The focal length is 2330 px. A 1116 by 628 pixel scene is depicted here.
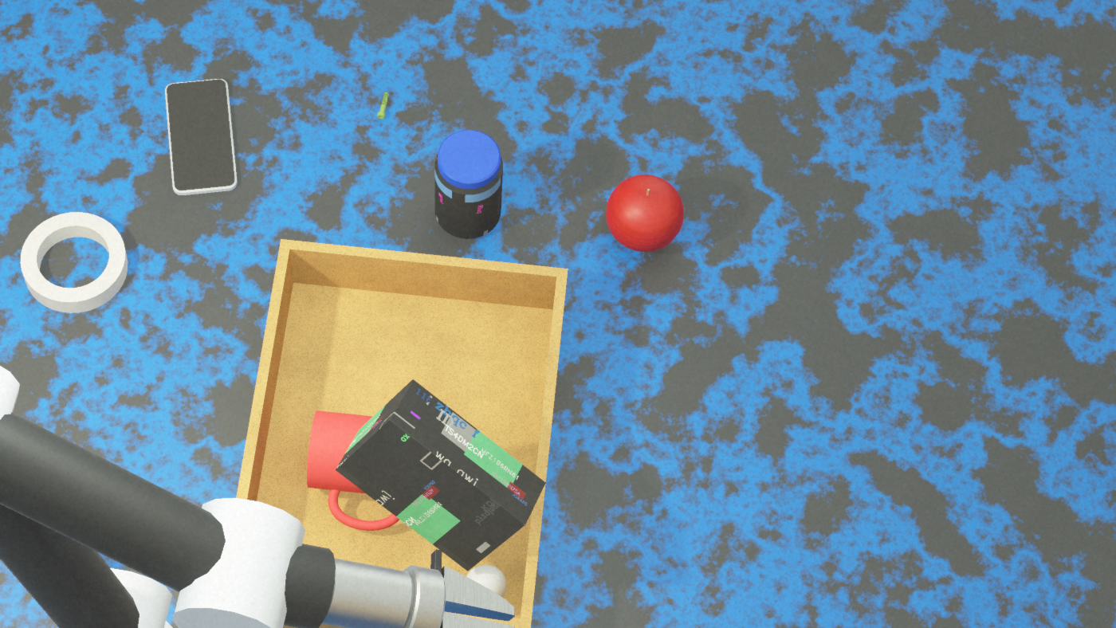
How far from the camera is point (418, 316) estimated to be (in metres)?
2.467

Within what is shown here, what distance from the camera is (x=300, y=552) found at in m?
1.889

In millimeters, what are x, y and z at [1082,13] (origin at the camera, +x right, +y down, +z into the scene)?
(607, -348, 2699)

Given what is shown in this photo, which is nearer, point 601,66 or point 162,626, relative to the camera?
point 162,626

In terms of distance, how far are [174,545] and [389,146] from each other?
82.8 centimetres

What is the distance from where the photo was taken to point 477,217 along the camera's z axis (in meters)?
2.474

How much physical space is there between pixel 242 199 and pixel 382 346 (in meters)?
0.237

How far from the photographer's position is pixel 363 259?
7.942 ft

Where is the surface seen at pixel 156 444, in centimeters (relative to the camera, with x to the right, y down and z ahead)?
(-41.1, 13.4, 238.6)

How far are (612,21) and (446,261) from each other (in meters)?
0.413

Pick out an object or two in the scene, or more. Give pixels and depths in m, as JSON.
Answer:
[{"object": "bolt", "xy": [383, 107], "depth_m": 2.584}]

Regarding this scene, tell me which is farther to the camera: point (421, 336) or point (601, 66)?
point (601, 66)

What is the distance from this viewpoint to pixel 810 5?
2686 mm

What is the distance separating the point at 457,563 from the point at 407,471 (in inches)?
4.75

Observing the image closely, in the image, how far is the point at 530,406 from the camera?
242.3 centimetres

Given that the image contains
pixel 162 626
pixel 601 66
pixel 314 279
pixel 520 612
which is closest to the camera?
pixel 162 626

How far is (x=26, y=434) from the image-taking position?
5.923ft

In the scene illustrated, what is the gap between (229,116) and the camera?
256.9 centimetres
